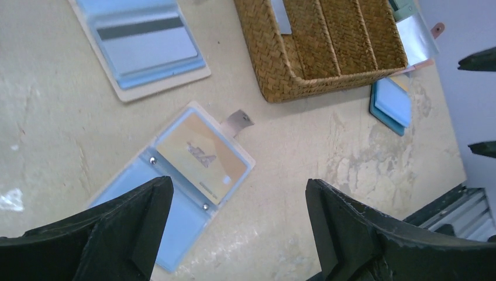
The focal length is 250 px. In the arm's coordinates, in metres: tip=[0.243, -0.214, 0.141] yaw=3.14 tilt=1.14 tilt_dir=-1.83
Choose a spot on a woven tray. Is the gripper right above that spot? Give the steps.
Woven tray: at (317, 61)
Spot straight below the gripper: (183, 190)
Error right in the picture ≈ 0.162 m
Error up in the picture ≈ 0.173 m
Picture right, in the arm's axes = (cos(yaw), sin(yaw)) = (cos(3.14), sin(3.14)) = (-1.000, 0.002)
Picture up, in the arm's axes = (-sin(yaw), cos(yaw)) = (-0.002, -1.000)
Move = error right × picture right + error up × picture up = 0.162 × (-1.000, 0.002) + 0.173 × (-0.002, -1.000) = (-0.162, -0.173) m
New position = tip + move = (0.243, -0.214) + (-0.162, -0.173) = (0.081, -0.387) m
Distance to move = √((-0.162)² + (-0.173)²) = 0.237 m
Lined up (within 0.02 m)? 0.237 ≥ 0.02, so no
